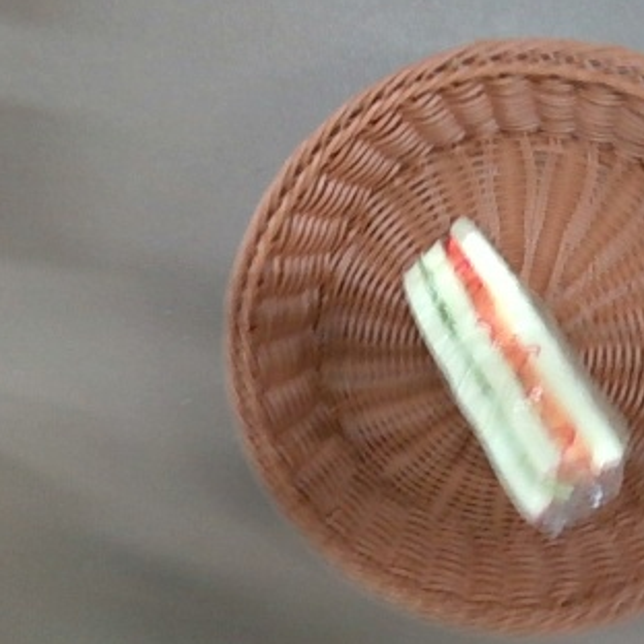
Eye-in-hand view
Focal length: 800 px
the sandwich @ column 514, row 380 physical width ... 2 in
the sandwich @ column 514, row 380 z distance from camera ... 14 in
